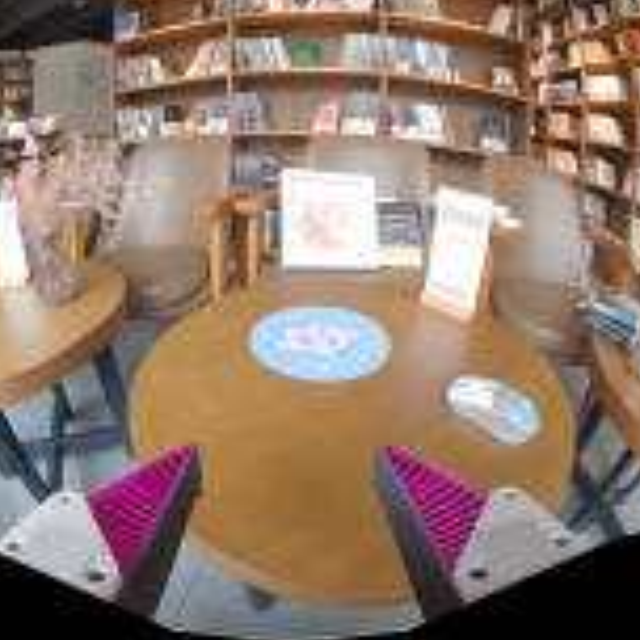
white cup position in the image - not in the image
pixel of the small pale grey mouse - 494,406
